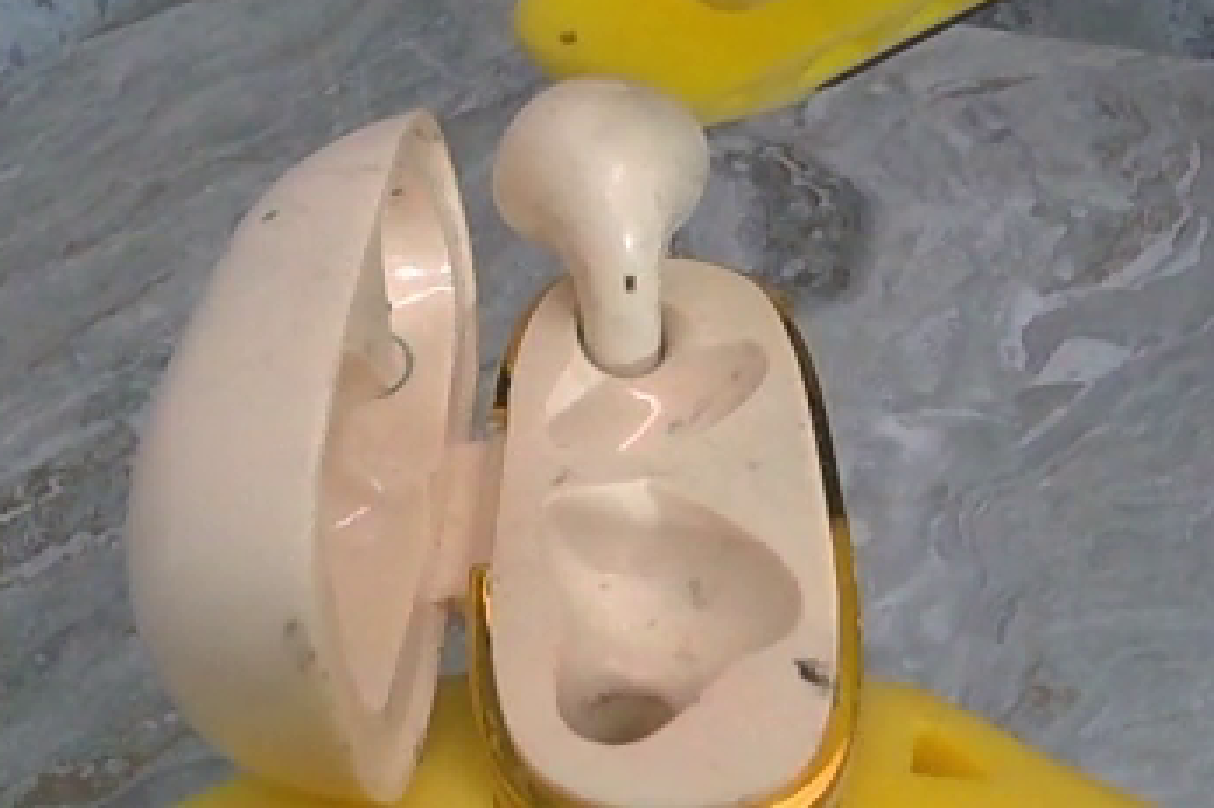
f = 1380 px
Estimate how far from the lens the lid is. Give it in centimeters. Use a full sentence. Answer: The scene depth at the lid is 7.0cm.
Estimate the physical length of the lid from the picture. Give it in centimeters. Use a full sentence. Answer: Lengthwise, the lid comes in at around 3.6cm.
